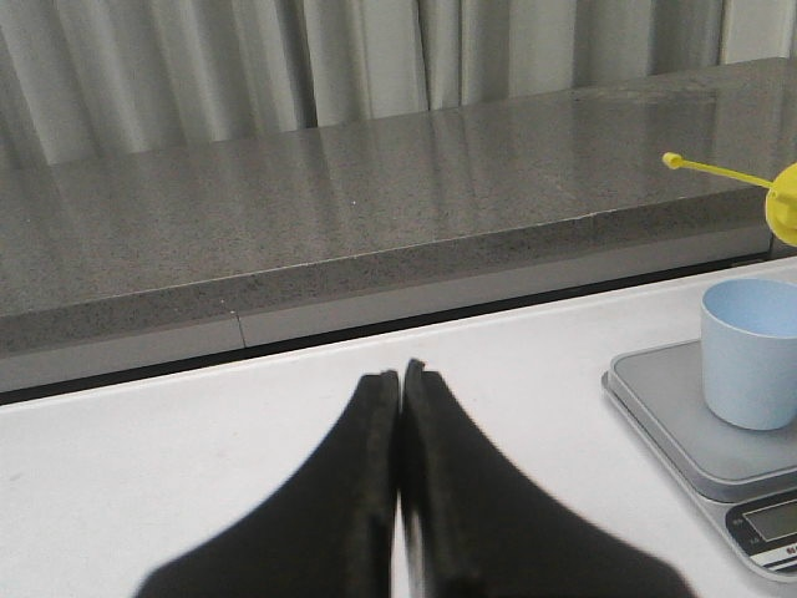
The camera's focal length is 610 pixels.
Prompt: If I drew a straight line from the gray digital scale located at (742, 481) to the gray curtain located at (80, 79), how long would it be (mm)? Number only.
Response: 1129

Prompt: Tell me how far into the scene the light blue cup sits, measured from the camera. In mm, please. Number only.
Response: 426

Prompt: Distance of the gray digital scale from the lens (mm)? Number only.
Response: 381

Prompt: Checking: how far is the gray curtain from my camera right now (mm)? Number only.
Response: 1069

